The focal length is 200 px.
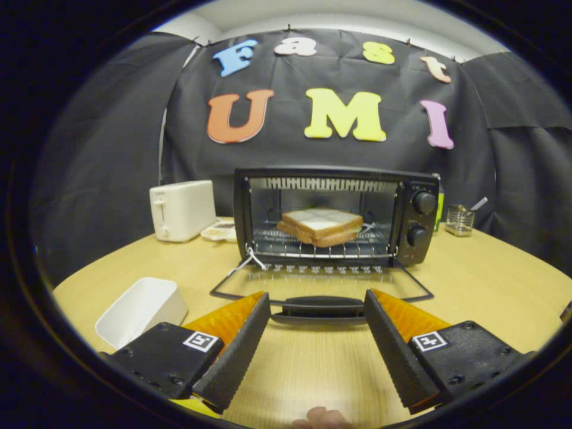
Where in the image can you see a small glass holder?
[460, 220]

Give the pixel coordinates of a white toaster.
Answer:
(182, 210)

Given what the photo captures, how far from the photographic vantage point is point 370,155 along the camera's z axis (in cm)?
71.0

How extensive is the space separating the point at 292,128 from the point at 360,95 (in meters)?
0.394

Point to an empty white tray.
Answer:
(141, 310)

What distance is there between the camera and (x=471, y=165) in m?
0.630

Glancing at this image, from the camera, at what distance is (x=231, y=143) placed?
78.8 cm

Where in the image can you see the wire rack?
(322, 255)

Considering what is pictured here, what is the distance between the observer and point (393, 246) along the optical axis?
30.2 cm

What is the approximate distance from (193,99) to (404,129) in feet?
3.490

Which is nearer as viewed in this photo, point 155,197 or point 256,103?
point 155,197

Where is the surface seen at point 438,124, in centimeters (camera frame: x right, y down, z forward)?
(70.3, -52.3, 63.1)

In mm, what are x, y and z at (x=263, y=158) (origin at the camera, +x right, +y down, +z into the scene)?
(-98, -264, 773)

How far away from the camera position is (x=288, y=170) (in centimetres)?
29.2

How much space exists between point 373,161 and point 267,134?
0.457m

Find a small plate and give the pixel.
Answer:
(220,231)

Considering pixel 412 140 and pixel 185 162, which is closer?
pixel 412 140

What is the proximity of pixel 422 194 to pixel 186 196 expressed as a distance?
0.543 m

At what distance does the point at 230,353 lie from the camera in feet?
0.214

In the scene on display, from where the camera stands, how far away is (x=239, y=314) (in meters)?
0.110

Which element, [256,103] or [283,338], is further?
[256,103]

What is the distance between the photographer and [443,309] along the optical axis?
0.579 feet

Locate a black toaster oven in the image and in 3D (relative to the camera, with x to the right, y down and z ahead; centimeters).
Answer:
(416, 220), at (22.5, 1.1, 28.4)
